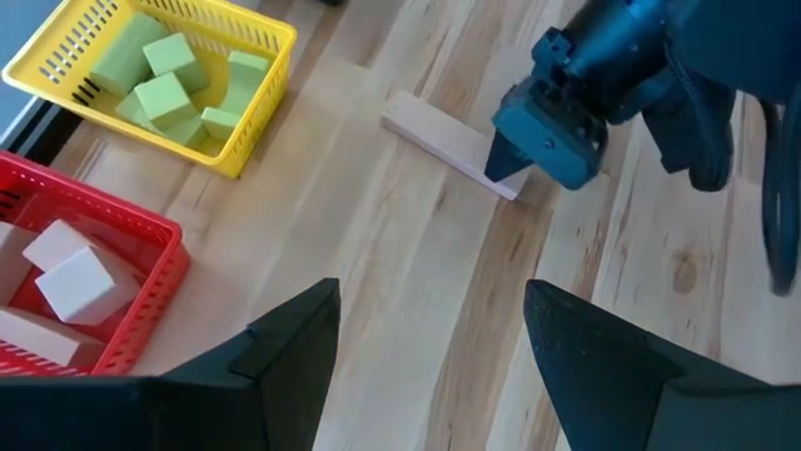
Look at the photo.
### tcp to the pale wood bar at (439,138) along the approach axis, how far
221mm more.

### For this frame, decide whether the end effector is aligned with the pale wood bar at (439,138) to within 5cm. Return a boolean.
True

